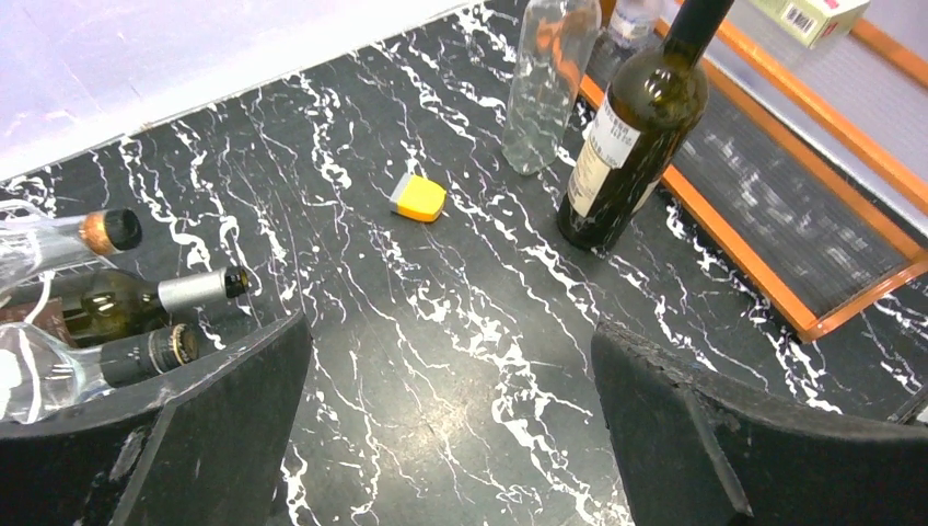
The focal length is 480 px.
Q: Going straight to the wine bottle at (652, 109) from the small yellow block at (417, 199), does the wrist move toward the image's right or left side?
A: right
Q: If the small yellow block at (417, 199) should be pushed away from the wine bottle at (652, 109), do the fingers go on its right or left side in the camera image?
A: right
